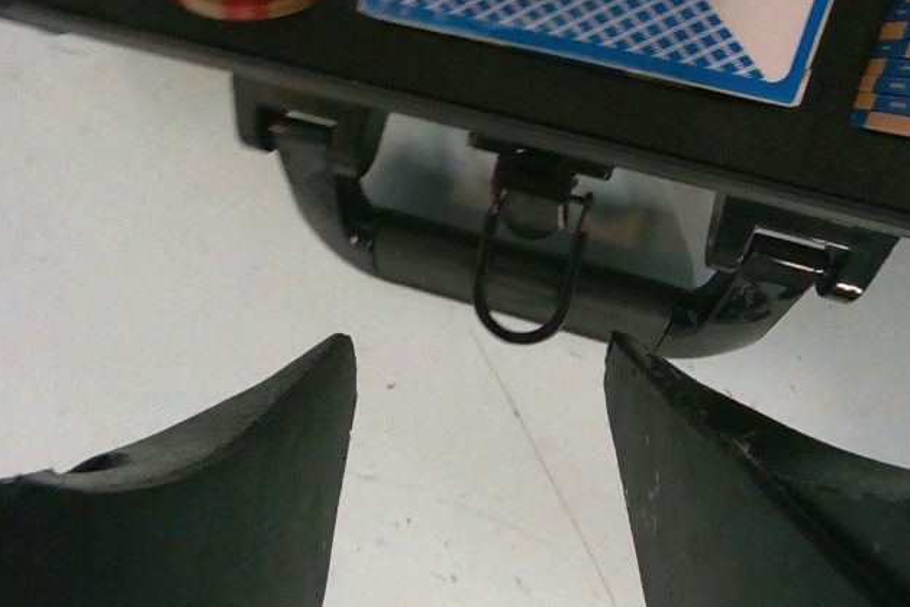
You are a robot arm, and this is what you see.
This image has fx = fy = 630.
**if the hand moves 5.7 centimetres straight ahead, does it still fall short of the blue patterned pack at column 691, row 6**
no

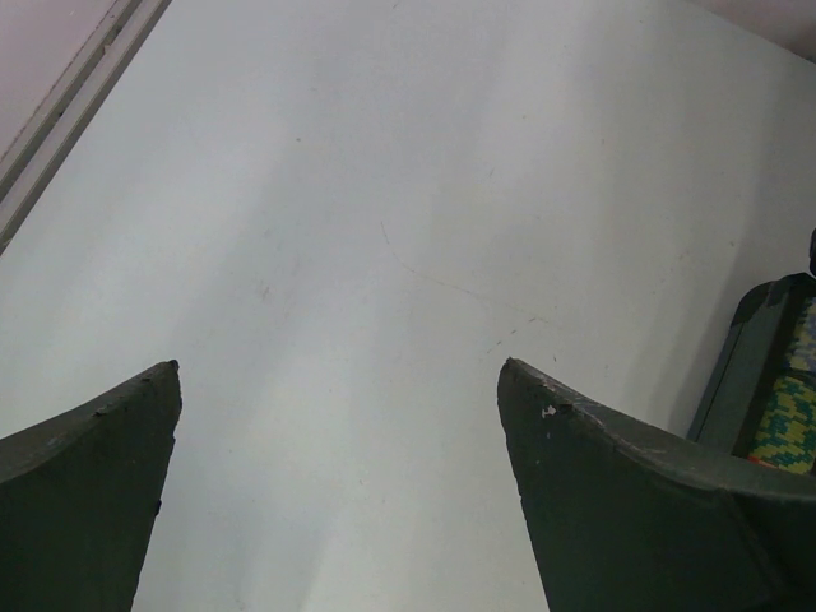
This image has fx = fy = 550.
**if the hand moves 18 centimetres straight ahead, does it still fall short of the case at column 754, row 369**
no

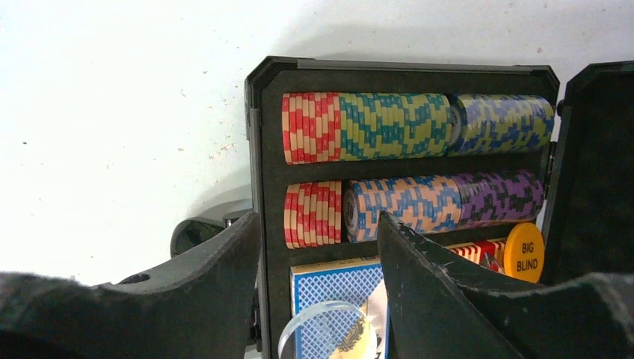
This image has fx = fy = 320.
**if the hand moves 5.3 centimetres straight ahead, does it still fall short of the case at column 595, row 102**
yes

